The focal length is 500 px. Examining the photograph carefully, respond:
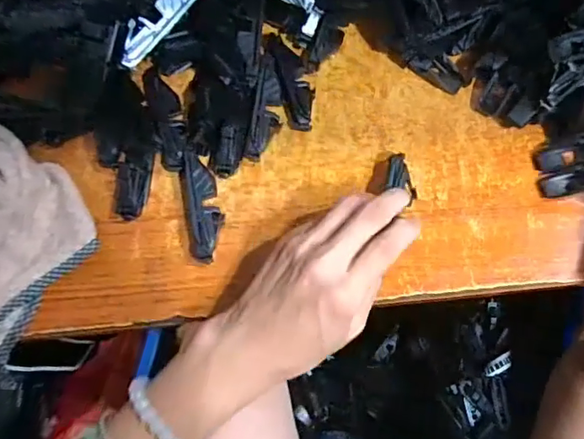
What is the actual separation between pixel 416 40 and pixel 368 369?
0.579 m

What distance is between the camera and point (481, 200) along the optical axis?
33.0cm

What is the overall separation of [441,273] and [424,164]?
0.254 feet

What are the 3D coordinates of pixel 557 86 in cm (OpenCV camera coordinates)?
(17.7, -8.8, 30.5)

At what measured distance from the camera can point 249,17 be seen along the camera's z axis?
0.359 m

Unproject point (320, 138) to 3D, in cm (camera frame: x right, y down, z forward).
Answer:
(2.3, -5.9, 36.3)

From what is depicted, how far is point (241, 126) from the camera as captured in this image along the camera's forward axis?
1.175 feet

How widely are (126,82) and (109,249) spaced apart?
0.116m

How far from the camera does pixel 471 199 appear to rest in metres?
0.331

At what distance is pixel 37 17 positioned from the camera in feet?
1.242

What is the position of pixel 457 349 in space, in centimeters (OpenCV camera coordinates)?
(26.2, 20.2, 77.7)

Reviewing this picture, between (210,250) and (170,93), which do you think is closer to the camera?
(210,250)

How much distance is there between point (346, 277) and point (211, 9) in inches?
8.48

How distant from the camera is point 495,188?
33.0 centimetres

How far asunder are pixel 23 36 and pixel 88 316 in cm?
20.1

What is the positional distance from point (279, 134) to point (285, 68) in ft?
0.161

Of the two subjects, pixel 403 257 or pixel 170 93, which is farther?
pixel 170 93

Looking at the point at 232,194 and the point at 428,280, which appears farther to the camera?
the point at 232,194

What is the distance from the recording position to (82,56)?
14.48 inches

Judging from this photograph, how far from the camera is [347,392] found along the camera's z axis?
31.78 inches

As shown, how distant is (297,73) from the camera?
14.54 inches
